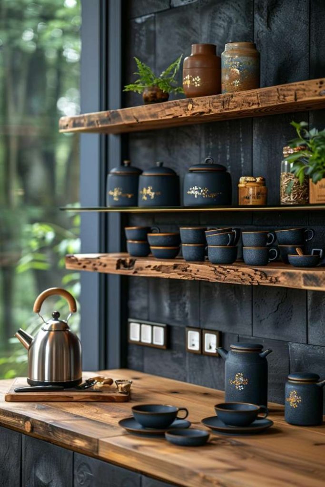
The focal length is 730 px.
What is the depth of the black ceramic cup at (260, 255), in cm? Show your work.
Edges: (242, 256), (278, 256)
Real size: about 11.0 cm
Size in pixels = 278 - 242 = 36 px
Depth = focal length * real size / size in pixels = 730 * 11.0 / 36 = 223.1 cm
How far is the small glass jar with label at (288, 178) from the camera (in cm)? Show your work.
Edges: (294, 147), (294, 205)
Real size: about 17.2 cm
Size in pixels = 205 - 147 = 58 px
Depth = focal length * real size / size in pixels = 730 * 17.2 / 58 = 216.5 cm
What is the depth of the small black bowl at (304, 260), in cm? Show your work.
Edges: (288, 260), (320, 261)
Real size: about 9.4 cm
Size in pixels = sqrt((320 - 288)^2 + (261 - 260)^2) = 32 px
Depth = focal length * real size / size in pixels = 730 * 9.4 / 32 = 214.4 cm
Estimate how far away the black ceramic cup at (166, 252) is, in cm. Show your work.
Edges: (150, 252), (179, 252)
Real size: about 10.0 cm
Size in pixels = 179 - 150 = 29 px
Depth = focal length * real size / size in pixels = 730 * 10.0 / 29 = 251.7 cm
